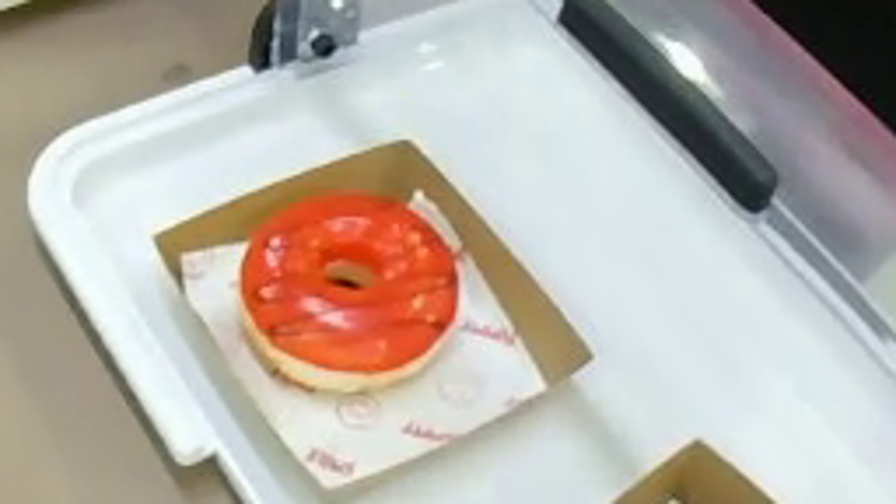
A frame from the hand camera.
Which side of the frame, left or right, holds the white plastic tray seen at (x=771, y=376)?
right
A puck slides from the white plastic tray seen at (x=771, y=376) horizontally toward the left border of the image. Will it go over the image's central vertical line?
yes
